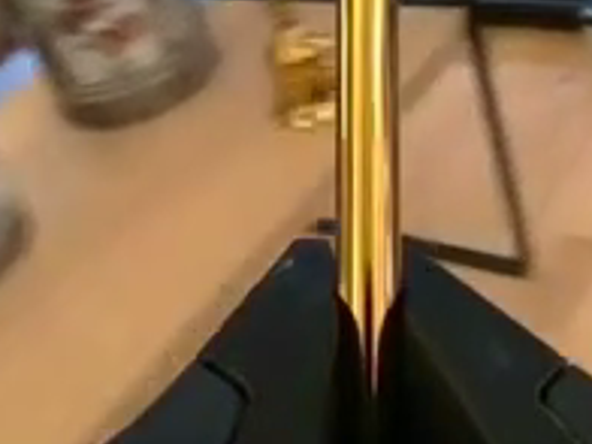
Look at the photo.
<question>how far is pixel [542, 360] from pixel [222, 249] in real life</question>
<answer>24.4 centimeters.</answer>
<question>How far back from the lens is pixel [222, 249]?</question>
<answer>31.8 centimeters.</answer>
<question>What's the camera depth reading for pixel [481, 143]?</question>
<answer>58.0 centimeters.</answer>
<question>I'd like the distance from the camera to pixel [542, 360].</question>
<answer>7.8 centimeters.</answer>
